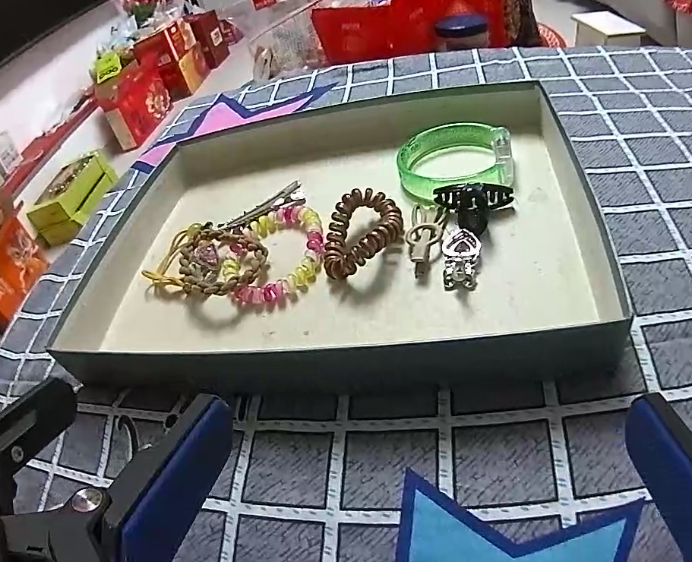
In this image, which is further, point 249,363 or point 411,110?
point 411,110

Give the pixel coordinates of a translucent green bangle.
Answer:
[452, 159]

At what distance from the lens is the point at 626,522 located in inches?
4.91

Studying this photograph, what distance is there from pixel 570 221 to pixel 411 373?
125mm

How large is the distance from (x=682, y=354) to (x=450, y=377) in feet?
0.332

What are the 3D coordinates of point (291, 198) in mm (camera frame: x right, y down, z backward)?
(-36, -52, -296)

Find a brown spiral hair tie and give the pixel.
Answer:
(362, 235)

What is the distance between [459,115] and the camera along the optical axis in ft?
0.998

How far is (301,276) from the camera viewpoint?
24.6 cm

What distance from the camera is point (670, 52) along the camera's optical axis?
33.7cm

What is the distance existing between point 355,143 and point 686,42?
4.655ft

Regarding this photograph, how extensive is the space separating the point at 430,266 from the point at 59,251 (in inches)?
72.09

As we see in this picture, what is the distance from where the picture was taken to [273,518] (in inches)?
6.60

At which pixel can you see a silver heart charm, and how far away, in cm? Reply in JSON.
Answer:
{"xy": [459, 257], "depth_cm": 22.3}

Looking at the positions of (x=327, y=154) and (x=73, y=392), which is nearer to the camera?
(x=73, y=392)

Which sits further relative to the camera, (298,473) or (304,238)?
(304,238)

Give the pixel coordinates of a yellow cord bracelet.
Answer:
(167, 273)

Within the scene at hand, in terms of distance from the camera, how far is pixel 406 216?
0.863 feet

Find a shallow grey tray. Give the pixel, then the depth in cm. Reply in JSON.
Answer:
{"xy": [319, 360], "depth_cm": 17.9}

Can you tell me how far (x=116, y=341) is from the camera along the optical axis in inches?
10.47

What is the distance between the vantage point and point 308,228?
26.9 cm

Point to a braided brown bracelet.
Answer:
(216,273)

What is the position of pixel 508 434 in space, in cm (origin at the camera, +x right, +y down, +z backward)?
(6.0, 6.0, -16.4)
